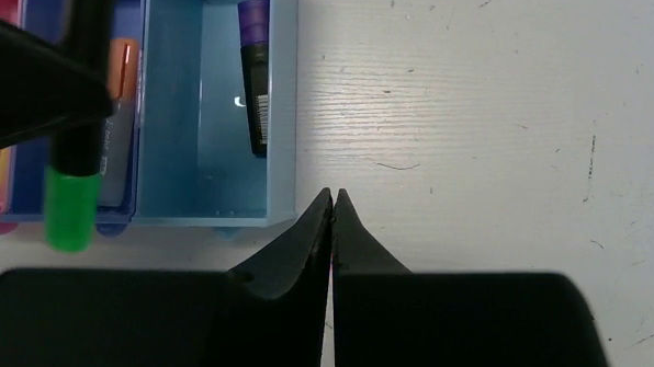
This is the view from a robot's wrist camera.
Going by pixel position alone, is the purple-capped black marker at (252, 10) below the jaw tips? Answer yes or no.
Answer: No.
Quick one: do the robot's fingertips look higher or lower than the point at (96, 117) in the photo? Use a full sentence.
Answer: In the photo, the robot's fingertips appear lower than the point at (96, 117).
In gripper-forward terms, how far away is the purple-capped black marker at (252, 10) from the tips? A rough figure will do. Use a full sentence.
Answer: In the gripper's forward direction, the gap from the tips to the purple-capped black marker measures 17 cm.
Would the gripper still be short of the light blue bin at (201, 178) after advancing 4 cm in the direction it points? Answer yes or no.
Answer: yes
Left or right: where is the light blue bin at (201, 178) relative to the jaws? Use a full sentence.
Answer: Relative to the end effector, the light blue bin at (201, 178) falls on the left.
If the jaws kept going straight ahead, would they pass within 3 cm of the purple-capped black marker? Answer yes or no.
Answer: no
